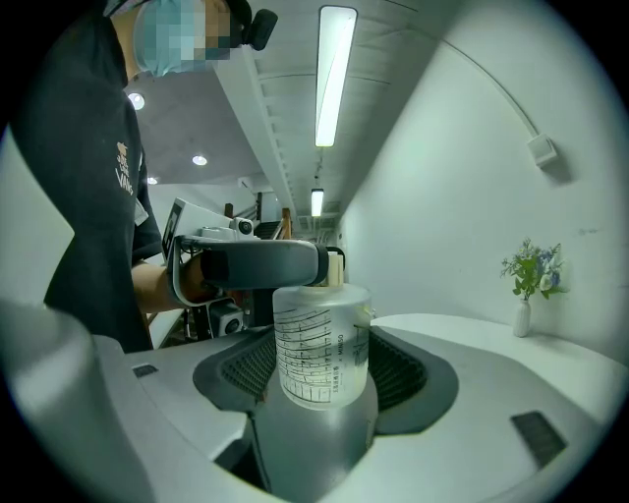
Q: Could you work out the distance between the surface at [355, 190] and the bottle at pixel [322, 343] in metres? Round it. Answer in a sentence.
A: The 3D distance between the surface at [355, 190] and the bottle at pixel [322, 343] comes to 2.9 meters.
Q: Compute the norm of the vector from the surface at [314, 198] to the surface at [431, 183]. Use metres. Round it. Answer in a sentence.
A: The Euclidean distance from the surface at [314, 198] to the surface at [431, 183] measures 2.5 meters.
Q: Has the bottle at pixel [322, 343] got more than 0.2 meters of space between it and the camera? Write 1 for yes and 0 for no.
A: 0
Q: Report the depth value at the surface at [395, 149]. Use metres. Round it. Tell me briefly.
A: The depth at the surface at [395, 149] is 1.1 meters.
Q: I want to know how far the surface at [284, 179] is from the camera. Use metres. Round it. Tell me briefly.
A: The depth at the surface at [284, 179] is 2.6 meters.
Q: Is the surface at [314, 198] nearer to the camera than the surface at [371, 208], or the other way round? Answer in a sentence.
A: Of the two, the surface at [371, 208] and the surface at [314, 198], the one nearest the camera is the surface at [371, 208].
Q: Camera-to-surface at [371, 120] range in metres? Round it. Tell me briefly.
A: The surface at [371, 120] is at a depth of 1.4 meters.
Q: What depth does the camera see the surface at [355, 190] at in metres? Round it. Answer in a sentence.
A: The surface at [355, 190] has a depth from the camera of 2.6 meters.
